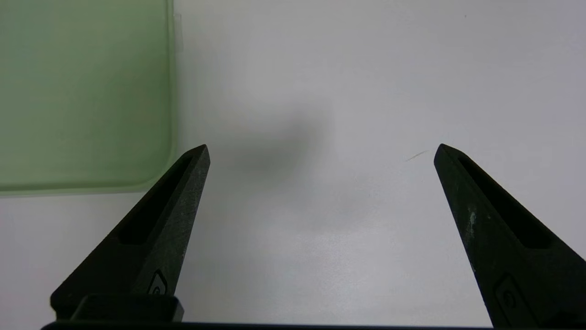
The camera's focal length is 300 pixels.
The estimated depth of pixel x=25, y=145 from the camera is 223 mm.
The camera sees pixel x=312, y=25 at a depth of 251 mm.
Measured from the camera, the closer of pixel x=137, y=288 and pixel x=232, y=95 is pixel x=137, y=288.
